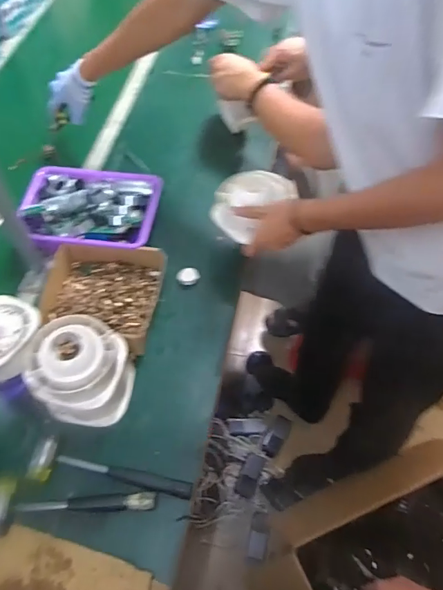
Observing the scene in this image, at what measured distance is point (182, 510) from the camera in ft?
2.05

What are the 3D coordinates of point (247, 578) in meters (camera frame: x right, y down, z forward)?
(0.063, 0.679, 0.972)

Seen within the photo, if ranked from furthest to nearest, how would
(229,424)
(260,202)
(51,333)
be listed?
(229,424) → (260,202) → (51,333)

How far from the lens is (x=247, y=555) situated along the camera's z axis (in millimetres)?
1216

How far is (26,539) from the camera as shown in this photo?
0.57 m

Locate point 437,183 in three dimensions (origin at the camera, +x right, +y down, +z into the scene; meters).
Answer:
(0.257, -0.131, 0.557)

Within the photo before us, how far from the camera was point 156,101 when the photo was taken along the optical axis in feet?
3.83

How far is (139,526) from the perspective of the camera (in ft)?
1.98

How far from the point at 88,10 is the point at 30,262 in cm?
167.7

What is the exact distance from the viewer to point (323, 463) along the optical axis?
1.35m

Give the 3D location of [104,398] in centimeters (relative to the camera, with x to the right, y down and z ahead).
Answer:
(-17.8, 15.8, 62.6)

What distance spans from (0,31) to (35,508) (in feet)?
4.59

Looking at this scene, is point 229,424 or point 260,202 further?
point 229,424

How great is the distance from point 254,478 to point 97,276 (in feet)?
2.79

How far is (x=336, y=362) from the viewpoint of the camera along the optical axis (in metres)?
1.37

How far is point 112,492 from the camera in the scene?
627 millimetres

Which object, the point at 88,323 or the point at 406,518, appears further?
the point at 406,518

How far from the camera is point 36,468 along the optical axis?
618 mm

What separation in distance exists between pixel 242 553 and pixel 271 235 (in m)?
0.99

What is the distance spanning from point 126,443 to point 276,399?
2.827ft

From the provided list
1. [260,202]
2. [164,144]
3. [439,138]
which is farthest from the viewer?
[164,144]

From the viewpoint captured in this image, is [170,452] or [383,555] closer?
[170,452]

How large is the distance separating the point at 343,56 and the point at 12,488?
0.76m
